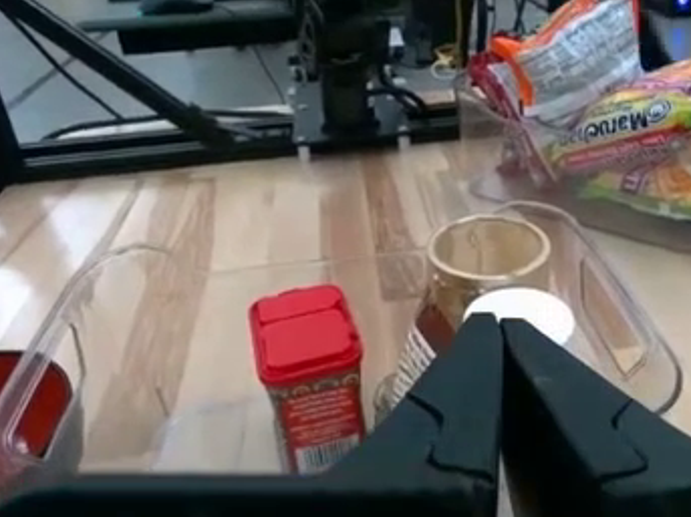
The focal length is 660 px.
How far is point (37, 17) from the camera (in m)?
0.611
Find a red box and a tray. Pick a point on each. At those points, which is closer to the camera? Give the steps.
Red box: pixel (307, 347), depth ≈ 29.5 cm
Tray: pixel (146, 330), depth ≈ 45.2 cm
Compare the depths: 29.5 < 45.2
Closer to the camera: red box
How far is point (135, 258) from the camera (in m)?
0.537
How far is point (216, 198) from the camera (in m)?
0.630
